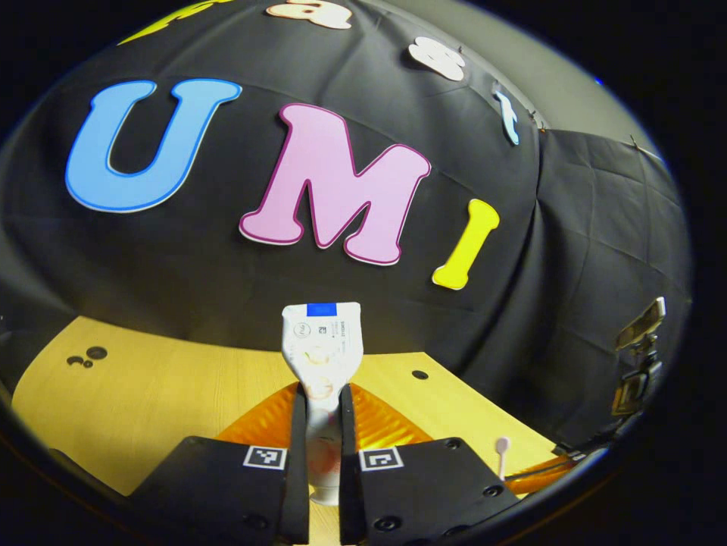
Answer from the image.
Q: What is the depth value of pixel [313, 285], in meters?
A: ~0.508 meters
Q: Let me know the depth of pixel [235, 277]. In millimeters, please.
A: ~424 millimeters
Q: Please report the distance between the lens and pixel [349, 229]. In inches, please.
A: ~18.9 inches
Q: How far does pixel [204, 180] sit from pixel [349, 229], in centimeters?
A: ~29.7 centimeters
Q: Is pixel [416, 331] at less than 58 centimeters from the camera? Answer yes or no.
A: no
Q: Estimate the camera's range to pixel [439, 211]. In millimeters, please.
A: ~565 millimeters
